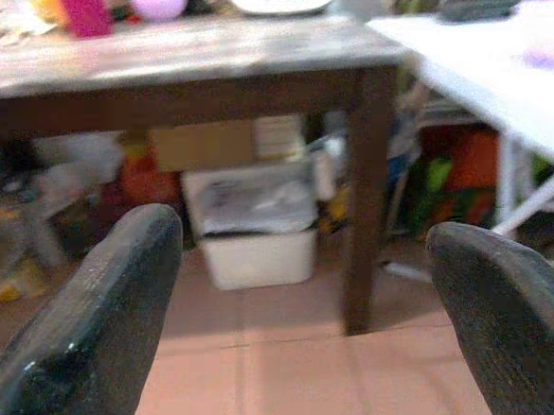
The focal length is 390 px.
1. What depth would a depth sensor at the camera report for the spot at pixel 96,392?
0.061 m
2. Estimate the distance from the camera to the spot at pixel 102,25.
0.818 m
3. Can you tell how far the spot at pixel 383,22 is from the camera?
0.803 m
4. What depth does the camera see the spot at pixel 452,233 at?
0.094 m
